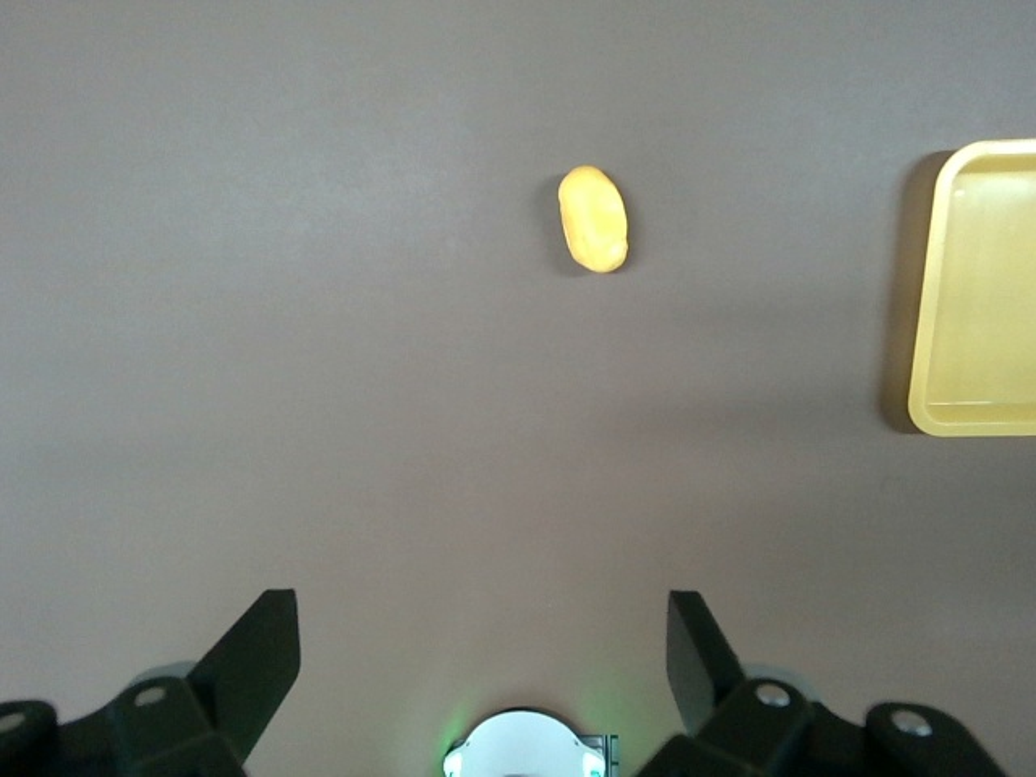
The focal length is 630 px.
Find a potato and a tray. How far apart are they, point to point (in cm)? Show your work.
Potato: pixel (594, 220), depth ≈ 53.5 cm
Tray: pixel (972, 293), depth ≈ 57.4 cm
Gap across the image ≈ 35.8 cm
Depth gap = 57.4 - 53.5 = 3.9 cm
Total distance = √(gap across the image² + depth gap²) = √(35.8² + 3.9²) = 36.0 cm
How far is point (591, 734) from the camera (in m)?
0.71
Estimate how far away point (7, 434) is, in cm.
67.9
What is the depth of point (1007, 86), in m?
0.53
